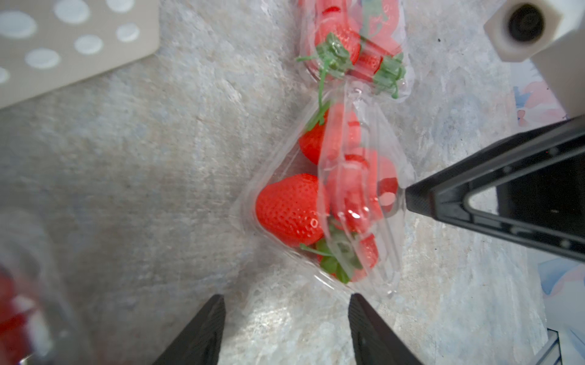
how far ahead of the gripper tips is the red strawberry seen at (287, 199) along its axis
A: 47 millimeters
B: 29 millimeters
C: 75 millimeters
B
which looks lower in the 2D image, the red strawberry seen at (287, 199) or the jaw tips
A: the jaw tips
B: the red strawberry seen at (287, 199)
A
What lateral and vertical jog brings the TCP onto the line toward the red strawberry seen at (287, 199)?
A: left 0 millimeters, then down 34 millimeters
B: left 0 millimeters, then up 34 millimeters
B
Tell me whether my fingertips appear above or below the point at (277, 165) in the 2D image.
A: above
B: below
B
